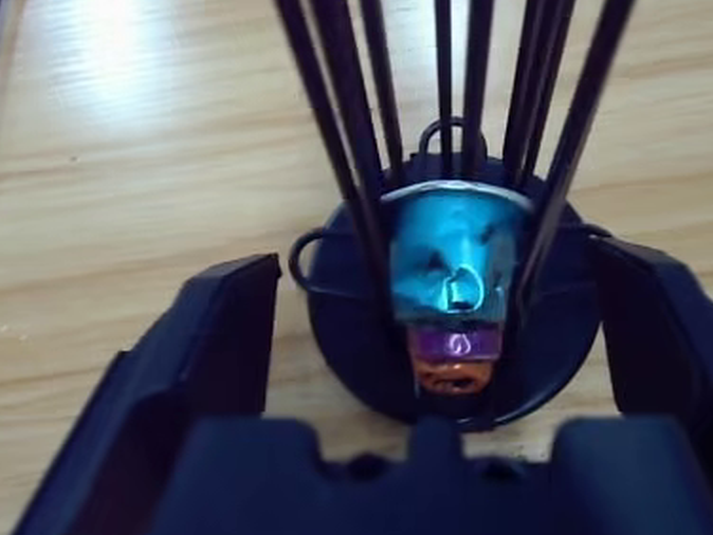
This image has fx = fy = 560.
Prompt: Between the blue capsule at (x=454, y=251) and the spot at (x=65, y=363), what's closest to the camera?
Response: blue capsule at (x=454, y=251)

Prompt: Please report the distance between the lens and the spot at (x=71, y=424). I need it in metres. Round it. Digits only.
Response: 0.22

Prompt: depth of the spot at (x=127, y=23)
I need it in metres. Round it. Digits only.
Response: 0.29

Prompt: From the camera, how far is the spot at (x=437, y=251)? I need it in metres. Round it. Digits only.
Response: 0.11

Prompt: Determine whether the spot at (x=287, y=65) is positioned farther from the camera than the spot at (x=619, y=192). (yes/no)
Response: Yes.

